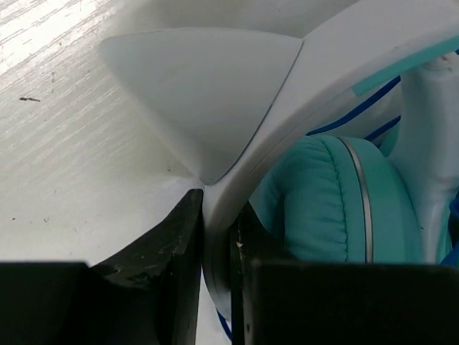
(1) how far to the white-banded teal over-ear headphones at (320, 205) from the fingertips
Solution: About 2.2in
